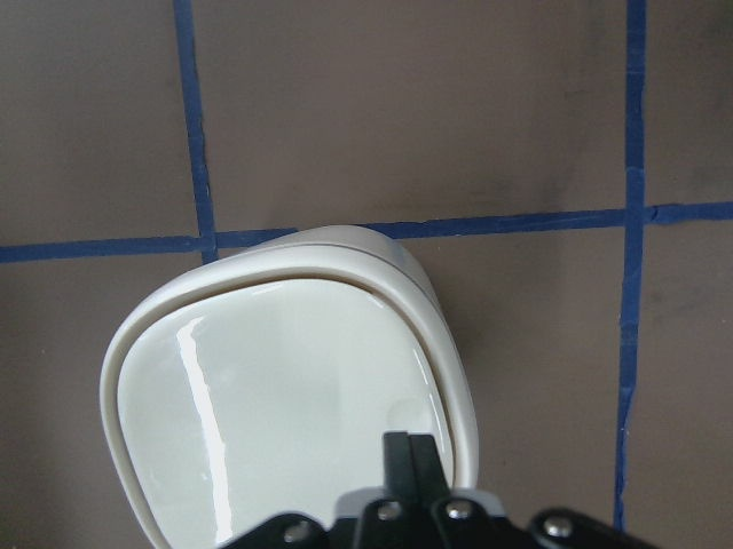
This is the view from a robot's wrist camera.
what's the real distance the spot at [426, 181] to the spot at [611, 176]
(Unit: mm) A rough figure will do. They're about 101 millimeters apart.
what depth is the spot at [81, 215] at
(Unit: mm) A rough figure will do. Approximately 312 millimeters.
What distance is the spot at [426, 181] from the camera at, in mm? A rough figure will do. 297 millimeters.
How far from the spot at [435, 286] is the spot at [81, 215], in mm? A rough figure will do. Best guess: 212 millimeters.
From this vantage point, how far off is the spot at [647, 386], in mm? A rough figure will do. I'd say 313 millimeters.
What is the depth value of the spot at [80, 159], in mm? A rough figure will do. The depth is 305 millimeters.
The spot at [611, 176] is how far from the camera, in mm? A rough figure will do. I'd estimate 291 millimeters.
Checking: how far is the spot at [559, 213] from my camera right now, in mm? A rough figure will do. Roughly 296 millimeters from the viewpoint.
